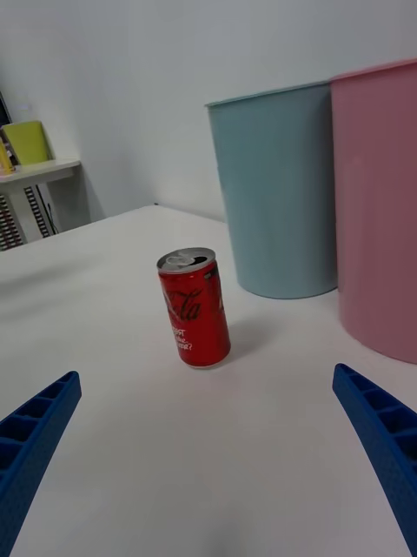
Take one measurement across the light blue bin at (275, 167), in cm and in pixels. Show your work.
Physical size ≈ 21.6 cm
Opposite edges: (267, 92), (300, 297)
Size in the image = √((300 − 267)² + (297 − 92)²) = 208 px
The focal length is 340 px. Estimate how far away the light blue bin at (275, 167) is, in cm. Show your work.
Distance from the camera = focal length × physical size / size in the image = 340 × 21.6 / 208 = 35.3 cm
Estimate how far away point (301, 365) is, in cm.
30.1
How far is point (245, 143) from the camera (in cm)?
33.6
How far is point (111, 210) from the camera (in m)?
1.399
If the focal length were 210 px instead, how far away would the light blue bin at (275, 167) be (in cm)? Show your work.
Distance from the camera = focal length × physical size / size in the image = 210 × 21.6 / 208 = 21.8 cm
